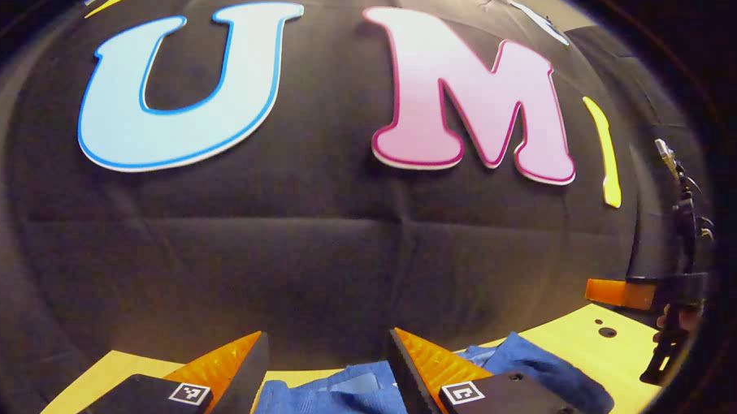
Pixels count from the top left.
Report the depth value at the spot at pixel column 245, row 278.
Roughly 0.263 metres.
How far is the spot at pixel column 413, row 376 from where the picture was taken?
Roughly 0.083 metres.
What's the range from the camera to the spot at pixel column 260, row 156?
Roughly 0.256 metres.
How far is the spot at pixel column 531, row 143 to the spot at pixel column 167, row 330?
Roughly 0.614 metres.
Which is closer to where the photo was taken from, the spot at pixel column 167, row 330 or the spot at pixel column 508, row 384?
The spot at pixel column 508, row 384.
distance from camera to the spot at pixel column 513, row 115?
Roughly 0.313 metres.
